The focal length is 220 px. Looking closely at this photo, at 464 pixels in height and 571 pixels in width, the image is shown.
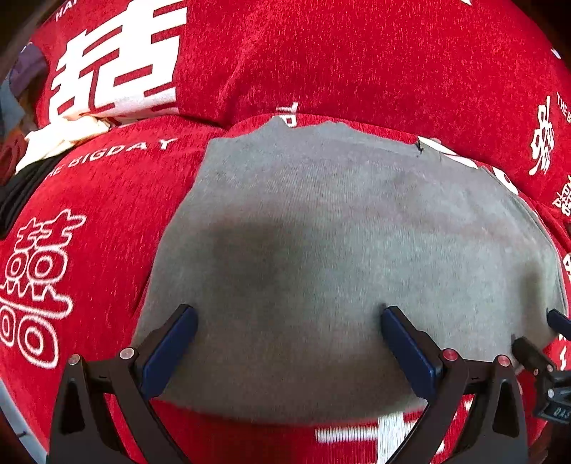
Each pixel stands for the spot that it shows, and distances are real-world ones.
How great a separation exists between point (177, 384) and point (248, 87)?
0.323 metres

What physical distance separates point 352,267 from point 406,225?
56 mm

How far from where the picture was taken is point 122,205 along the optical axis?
0.575 ft

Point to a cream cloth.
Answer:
(61, 136)

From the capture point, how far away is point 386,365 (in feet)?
0.310

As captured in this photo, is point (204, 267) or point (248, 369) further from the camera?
point (204, 267)

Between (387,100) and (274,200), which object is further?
(387,100)

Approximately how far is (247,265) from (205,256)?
26 mm

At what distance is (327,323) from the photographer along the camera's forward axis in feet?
0.353

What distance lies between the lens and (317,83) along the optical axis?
0.230 meters

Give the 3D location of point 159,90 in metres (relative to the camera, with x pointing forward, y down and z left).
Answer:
(0.225, -0.223, 0.188)

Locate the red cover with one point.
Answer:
(89, 214)

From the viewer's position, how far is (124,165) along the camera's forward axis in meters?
0.206

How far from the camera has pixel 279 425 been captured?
79 mm

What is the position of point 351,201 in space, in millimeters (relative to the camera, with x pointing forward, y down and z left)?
(152, -29, -46)

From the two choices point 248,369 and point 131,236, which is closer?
point 248,369

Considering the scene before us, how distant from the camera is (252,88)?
0.243 metres

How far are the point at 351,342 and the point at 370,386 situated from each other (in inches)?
1.07

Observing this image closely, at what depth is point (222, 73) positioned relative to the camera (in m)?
0.226

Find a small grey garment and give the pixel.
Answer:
(339,250)
